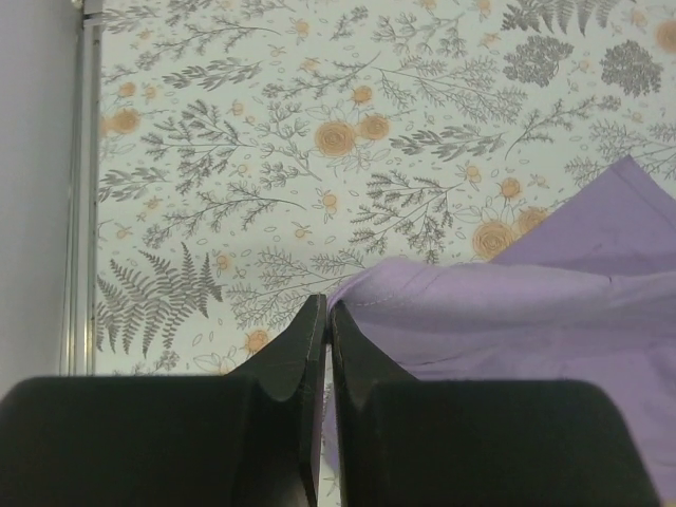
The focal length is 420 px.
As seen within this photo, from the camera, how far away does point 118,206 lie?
1.348 feet

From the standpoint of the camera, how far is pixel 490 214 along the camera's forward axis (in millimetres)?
383

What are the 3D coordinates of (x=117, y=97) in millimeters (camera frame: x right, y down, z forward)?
(-227, -171, 440)

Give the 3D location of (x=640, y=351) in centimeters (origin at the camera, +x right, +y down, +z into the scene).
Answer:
(23.3, 7.0, 30.6)

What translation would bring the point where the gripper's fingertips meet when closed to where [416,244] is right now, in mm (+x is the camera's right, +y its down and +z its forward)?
(81, -30, 232)

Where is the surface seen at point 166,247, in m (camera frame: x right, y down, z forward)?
(-0.157, -0.009, 0.398)

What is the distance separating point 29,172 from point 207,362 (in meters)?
0.257

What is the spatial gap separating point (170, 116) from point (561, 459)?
0.469m

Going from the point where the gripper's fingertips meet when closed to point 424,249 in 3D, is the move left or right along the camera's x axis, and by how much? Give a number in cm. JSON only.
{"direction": "right", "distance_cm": 8.8}

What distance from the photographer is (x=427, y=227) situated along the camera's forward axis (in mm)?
384

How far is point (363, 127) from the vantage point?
1.351 feet

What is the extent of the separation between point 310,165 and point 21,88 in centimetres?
29.5

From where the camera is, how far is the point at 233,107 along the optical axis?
1.402 ft

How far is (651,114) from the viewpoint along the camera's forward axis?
0.394 meters

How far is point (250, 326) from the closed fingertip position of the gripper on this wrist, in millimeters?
240

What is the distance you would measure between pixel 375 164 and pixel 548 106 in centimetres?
18.1

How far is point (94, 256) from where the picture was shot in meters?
0.404

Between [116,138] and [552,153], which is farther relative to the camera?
[116,138]

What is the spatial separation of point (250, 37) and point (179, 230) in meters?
0.225

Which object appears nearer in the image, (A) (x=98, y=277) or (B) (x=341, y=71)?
(A) (x=98, y=277)

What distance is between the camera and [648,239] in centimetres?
36.8

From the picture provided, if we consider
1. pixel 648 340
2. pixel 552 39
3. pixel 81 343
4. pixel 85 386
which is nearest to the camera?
pixel 85 386

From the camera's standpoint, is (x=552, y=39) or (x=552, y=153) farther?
(x=552, y=39)

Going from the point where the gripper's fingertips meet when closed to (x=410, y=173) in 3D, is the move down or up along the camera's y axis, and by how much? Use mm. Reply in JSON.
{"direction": "up", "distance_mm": 98}

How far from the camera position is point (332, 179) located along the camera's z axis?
402mm

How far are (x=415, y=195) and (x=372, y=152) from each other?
0.061 meters

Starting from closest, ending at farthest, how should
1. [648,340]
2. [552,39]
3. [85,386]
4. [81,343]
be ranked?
[85,386]
[648,340]
[81,343]
[552,39]
